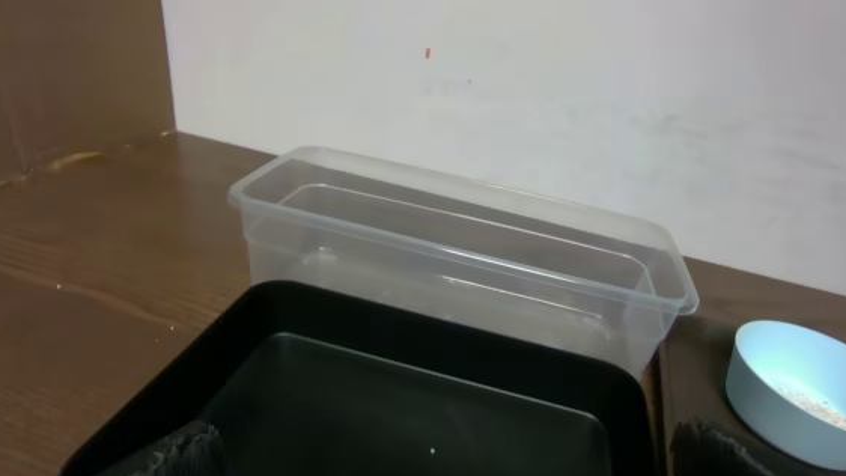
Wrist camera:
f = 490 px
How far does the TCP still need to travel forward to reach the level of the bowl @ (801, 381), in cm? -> About 24.2 cm, forward only.
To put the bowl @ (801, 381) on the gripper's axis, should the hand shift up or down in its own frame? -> It's down.
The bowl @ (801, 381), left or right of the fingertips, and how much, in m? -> Best guess: 0.287 m to the right.
